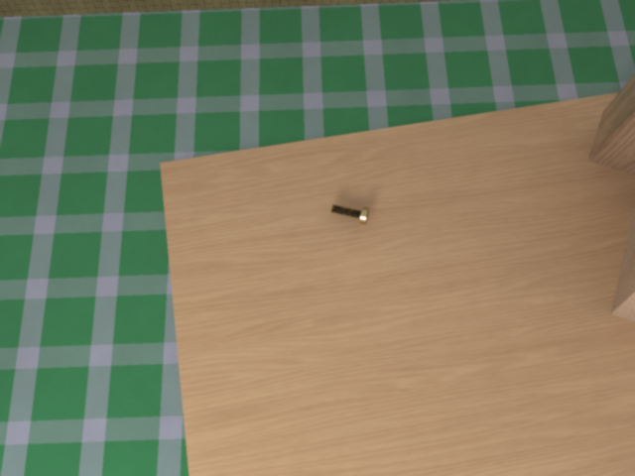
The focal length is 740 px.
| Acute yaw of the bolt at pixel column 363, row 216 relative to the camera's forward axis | 73° |
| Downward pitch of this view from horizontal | 66° |
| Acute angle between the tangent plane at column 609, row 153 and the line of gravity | 16° |
